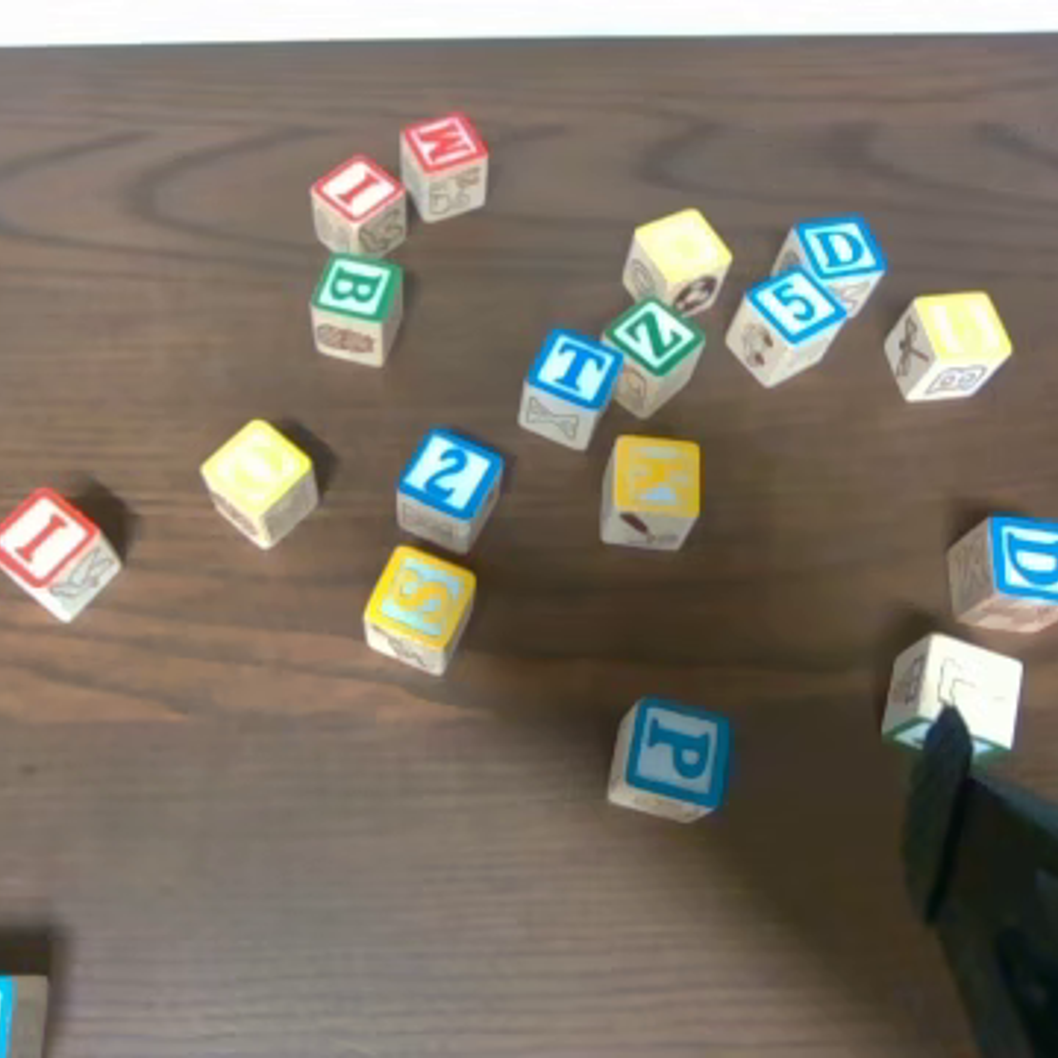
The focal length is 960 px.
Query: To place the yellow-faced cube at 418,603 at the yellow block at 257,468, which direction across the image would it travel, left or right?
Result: left
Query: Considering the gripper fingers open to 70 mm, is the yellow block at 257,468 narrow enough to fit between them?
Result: yes
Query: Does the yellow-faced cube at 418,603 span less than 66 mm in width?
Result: yes
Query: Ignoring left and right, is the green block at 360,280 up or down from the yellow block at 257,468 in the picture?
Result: up
